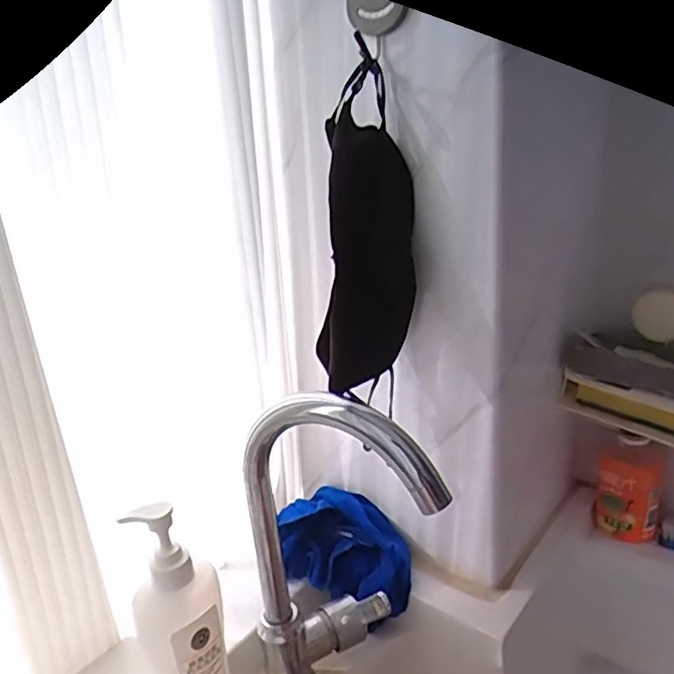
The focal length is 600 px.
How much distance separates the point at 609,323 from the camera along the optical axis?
677 mm

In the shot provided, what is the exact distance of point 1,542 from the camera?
47.0 cm

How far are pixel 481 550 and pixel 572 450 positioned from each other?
0.221 m

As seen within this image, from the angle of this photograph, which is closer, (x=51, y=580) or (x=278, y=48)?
(x=51, y=580)

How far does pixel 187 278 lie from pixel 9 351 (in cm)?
23.9

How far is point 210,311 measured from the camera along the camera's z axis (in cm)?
65.8

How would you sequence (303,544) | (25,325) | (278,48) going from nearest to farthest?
(25,325), (278,48), (303,544)

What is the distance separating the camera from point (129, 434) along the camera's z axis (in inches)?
28.16

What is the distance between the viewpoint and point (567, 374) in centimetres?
64.5

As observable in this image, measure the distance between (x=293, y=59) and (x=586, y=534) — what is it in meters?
0.622

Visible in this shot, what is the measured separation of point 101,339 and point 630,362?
57.9 centimetres

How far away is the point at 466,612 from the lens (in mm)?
594

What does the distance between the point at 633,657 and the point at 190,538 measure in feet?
1.702

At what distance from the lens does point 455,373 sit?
1.856 ft

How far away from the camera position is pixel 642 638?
667mm

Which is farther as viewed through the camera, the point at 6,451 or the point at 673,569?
the point at 673,569

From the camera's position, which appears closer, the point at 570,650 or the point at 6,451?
the point at 6,451

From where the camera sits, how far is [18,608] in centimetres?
49.8

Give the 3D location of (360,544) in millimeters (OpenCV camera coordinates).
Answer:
(25, 222, 643)

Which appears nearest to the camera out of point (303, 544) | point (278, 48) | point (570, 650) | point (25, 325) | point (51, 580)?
point (25, 325)

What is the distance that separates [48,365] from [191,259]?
0.225 m

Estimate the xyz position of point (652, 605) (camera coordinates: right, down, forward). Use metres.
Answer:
(0.342, 0.291, 0.652)

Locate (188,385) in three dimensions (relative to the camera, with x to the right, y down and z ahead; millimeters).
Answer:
(-172, 56, 695)
